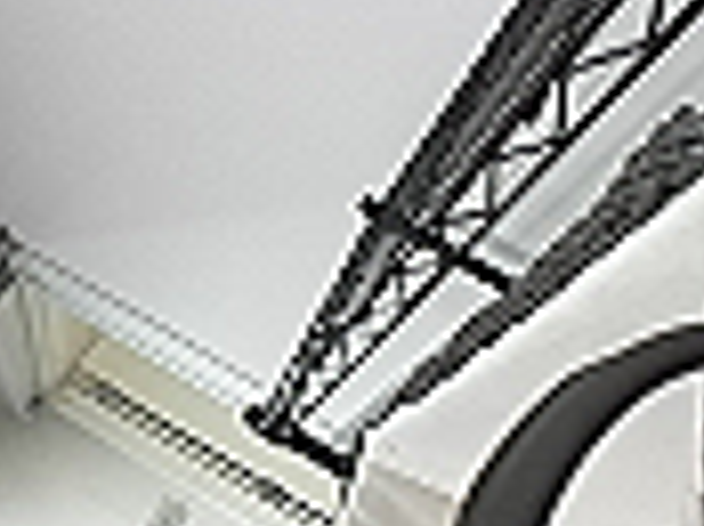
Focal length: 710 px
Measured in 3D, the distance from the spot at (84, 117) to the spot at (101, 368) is 6 ft.
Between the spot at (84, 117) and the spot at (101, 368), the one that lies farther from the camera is the spot at (101, 368).
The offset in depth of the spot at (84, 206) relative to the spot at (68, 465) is -4 ft.
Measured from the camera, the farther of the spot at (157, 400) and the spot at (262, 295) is the spot at (157, 400).
